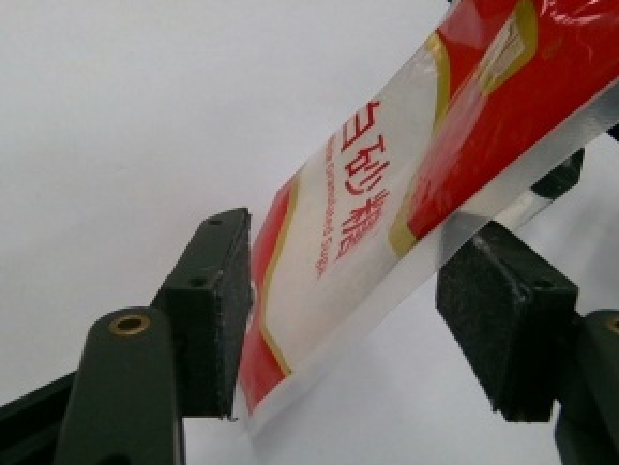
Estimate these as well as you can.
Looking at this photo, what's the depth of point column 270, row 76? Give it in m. ~0.359 metres
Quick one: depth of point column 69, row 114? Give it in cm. ~25.9 centimetres
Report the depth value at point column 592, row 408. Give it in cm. ~6.8 centimetres
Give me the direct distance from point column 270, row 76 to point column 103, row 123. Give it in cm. ~14.0 centimetres
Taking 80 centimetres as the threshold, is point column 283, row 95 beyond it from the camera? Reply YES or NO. NO
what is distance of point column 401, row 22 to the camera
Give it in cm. ~50.2 centimetres
